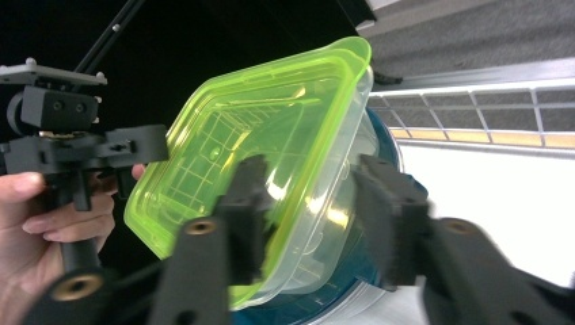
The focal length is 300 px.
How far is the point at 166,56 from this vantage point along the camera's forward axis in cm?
105.7

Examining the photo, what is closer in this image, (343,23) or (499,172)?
(499,172)

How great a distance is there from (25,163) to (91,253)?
0.336ft

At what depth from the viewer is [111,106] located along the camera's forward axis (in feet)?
3.295

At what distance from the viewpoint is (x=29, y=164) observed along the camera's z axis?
181 millimetres

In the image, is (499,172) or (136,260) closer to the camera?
(499,172)

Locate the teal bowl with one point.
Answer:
(366, 270)

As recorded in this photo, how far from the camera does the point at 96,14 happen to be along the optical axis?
89.3 cm

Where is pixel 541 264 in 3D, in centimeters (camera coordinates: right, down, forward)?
(24.4, 9.9, 28.1)

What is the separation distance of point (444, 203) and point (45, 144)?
0.398 m

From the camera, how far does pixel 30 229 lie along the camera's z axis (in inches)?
8.63

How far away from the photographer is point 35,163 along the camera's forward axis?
177 mm

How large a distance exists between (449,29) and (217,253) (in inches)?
71.10

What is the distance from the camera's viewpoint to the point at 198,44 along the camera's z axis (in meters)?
1.112

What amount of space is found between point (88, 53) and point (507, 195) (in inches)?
42.91

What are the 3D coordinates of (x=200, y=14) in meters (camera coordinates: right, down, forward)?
(-0.320, -0.545, 1.079)

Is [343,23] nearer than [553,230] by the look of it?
No

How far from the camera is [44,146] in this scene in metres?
0.175
